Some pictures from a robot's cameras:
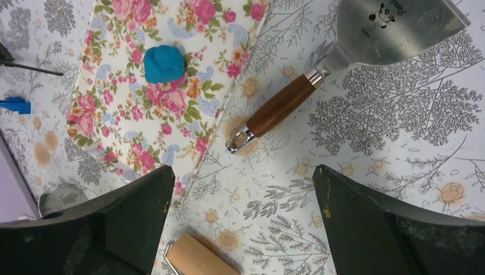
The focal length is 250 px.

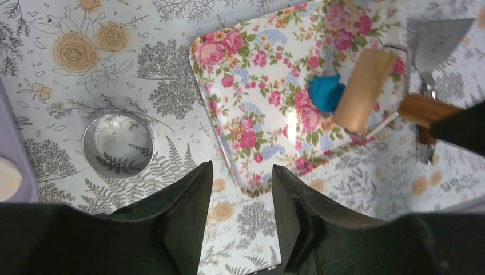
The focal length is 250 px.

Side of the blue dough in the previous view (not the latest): left.
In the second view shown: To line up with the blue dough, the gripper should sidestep right.
